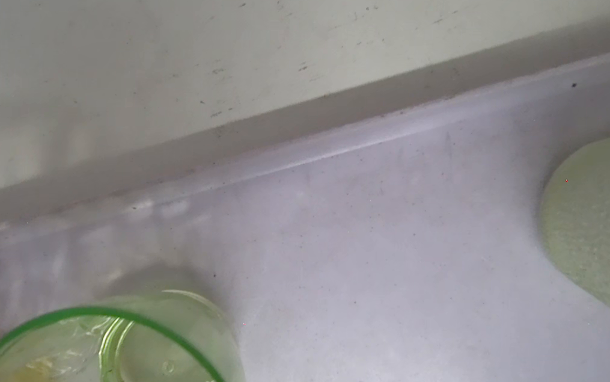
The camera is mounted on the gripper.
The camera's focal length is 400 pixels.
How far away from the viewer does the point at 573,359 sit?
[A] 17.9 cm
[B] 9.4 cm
A
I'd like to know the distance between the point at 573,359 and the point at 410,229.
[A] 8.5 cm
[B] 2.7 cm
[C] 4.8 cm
A
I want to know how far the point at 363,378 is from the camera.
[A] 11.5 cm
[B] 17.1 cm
B
